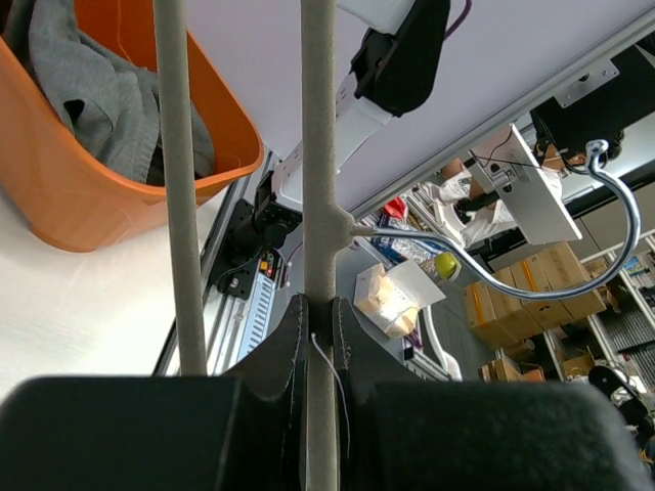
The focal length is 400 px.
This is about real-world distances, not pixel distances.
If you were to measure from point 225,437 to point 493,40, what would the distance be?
2.808 feet

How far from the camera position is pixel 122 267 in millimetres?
494

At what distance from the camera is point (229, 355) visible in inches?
21.58

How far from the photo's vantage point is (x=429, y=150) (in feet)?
2.954

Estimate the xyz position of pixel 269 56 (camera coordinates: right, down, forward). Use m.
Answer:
(-0.113, -0.367, 0.755)

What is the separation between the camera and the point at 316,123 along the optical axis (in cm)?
13.2

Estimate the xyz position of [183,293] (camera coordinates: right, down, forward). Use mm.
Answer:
(-60, 18, 164)

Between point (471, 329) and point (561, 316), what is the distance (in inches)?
32.68

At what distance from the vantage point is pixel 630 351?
376.5 cm

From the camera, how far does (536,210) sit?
106.7 cm

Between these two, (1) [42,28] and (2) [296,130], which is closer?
(1) [42,28]

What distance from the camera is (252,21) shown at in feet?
2.344

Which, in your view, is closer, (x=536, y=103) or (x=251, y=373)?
(x=251, y=373)

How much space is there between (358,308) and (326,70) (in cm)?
74.4

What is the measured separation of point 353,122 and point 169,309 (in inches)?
13.03

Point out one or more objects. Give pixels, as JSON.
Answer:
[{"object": "small hook", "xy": [629, 219]}]

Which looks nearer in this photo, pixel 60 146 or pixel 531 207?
pixel 60 146

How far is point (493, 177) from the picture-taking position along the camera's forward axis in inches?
41.90
